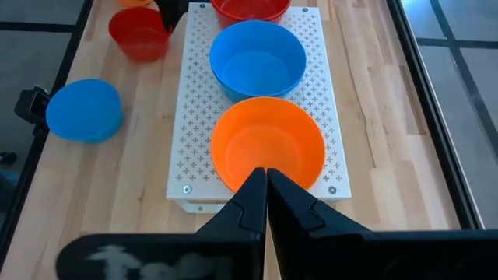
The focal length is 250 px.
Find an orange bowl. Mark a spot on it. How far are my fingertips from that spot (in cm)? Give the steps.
Where the fingertips would meet: pixel (272, 182), depth ≈ 10.9 cm
Orange bowl: pixel (267, 134), depth ≈ 29.5 cm
Ahead = object depth - fingertip depth = 29.5 - 10.9 = 18.6 cm
Right of the fingertips ≈ 1.2 cm
Down from the fingertips ≈ -2.3 cm
Straight-line distance = sqrt(ahead^2 + right^2 + down^2) = sqrt(18.6^2 + 1.2^2 + (-2.3)^2) = 18.8 cm
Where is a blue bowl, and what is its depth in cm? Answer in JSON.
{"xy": [83, 109], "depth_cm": 46.5}
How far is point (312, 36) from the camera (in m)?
0.402
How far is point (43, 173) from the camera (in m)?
0.422
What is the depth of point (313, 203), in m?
0.074
